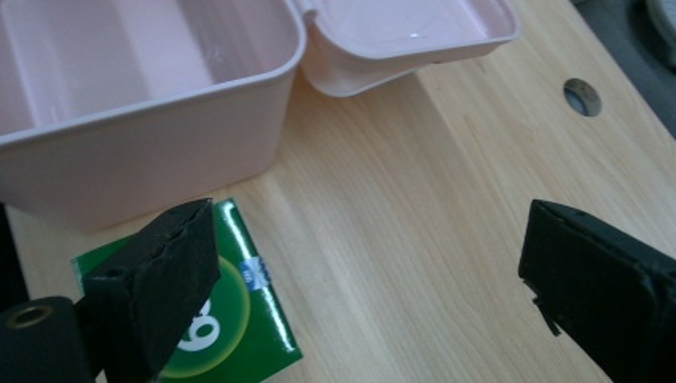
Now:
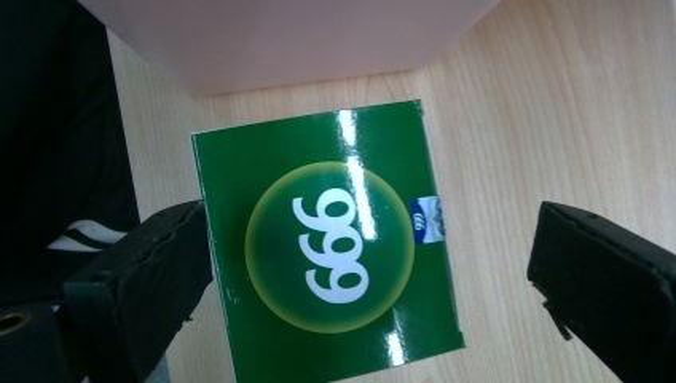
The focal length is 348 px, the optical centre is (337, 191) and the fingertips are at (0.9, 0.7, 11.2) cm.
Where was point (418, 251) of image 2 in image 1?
[252, 296]
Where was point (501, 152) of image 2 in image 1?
[342, 215]
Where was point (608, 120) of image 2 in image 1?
[412, 174]
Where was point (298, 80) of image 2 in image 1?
[171, 200]
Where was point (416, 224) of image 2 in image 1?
[246, 278]
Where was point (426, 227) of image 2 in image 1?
[254, 278]
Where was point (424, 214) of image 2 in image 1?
[251, 270]
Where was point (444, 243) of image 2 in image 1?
[270, 286]
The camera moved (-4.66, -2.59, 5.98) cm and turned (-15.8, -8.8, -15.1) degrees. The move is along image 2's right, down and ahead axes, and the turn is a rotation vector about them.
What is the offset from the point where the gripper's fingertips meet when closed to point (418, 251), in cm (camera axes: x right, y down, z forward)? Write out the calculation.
Same point in image 1: (252, 296)
Lens distortion: small
With the camera's turn undone = (252, 296) rotated by (15.8, 8.8, 15.1) degrees = (298, 179)
Shift in x = 298 - 418 = -120 px
Pixels from centre = 298 - 337 = -39 px
Depth = (focal length · move right - pixels from centre · move ahead) / shift = (348 · (-4.66) - (-39) · 5.98) / (-120) = (-1621.68 - (-233.22)) / (-120) = -1388.46 / (-120) = 11.6 cm
Right of the camera = (x - centre x) · depth / focal length = (418 - 337) · 11.6 / 348 = 2.7 cm
Down from the camera = (y - centre y) · depth / focal length = (251 - 191) · 11.6 / 348 = 2.0 cm
From the fingertips = (right, down, depth) - fingertips = (2.7, 2.0, 11.6) - (0.9, 0.7, 11.2) = (1.8, 1.3, 0.4) cm
Between the fingers? maybe
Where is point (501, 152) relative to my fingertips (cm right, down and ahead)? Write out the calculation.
Same point in image 1: (342, 215)
Lens distortion: small
With the camera's turn undone = (342, 215) rotated by (15.8, 8.8, 15.1) degrees = (403, 126)
Shift in x = 403 - 501 = -98 px
Pixels from centre = 403 - 337 = 66 px
Depth = (focal length · move right - pixels from centre · move ahead) / shift = (348 · (-4.66) - 66 · 5.98) / (-98) = (-1621.68 - 394.68) / (-98) = -2016.36 / (-98) = 20.6 cm
Right of the camera = (x - centre x) · depth / focal length = (501 - 337) · 20.6 / 348 = 9.7 cm
Down from the camera = (y - centre y) · depth / focal length = (152 - 191) · 20.6 / 348 = -2.3 cm
From the fingertips = (right, down, depth) - fingertips = (9.7, -2.3, 20.6) - (0.9, 0.7, 11.2) = (8.8, -3.0, 9.4) cm
Between the fingers? no
